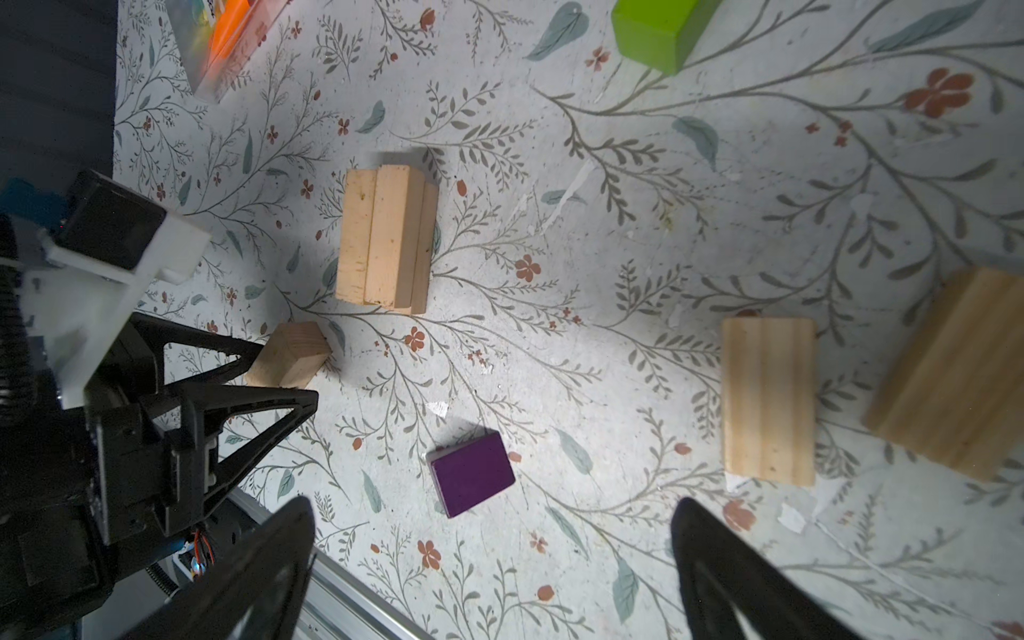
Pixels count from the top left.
Give me the width of the purple block near [471, 470], please. Give it in centimetres. 4.2 cm
Depth to the lime-green block near [659, 28], please. Give it in centimetres. 13.9 cm
How far into the scene is the purple block near [471, 470], counting from the camera, in centimetres? 20.0 cm
